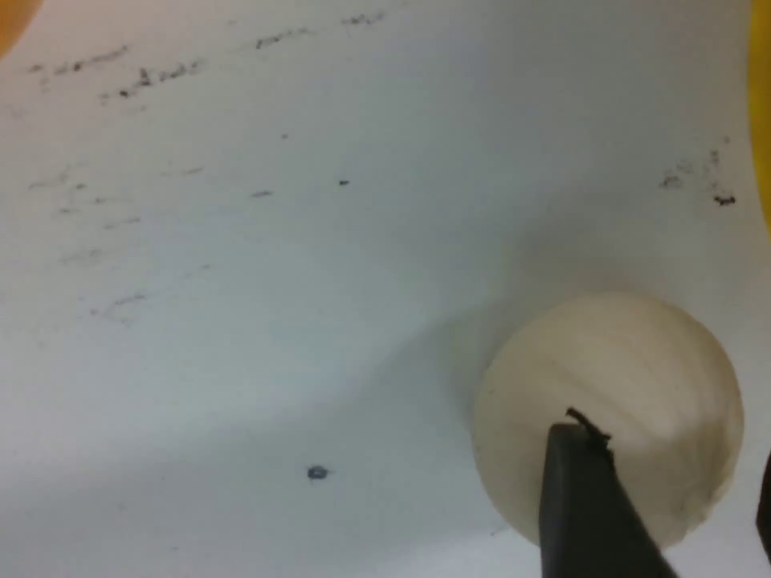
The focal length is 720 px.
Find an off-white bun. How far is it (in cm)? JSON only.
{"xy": [613, 356], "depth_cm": 12.5}
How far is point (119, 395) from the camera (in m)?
0.153
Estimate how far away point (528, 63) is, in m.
0.145
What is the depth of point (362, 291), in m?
0.153
